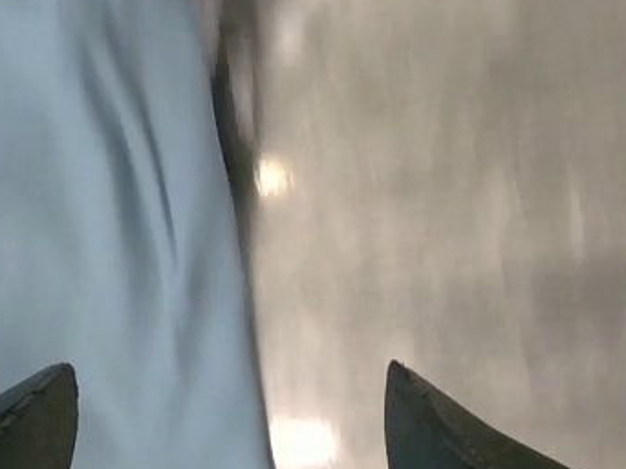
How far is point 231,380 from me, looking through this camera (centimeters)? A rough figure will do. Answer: The depth is 30 cm.
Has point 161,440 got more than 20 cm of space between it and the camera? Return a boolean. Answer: true
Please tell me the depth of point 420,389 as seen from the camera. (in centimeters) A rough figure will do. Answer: The camera is 13 cm from point 420,389.
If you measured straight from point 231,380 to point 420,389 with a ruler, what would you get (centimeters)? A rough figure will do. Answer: I'd say 19 cm.
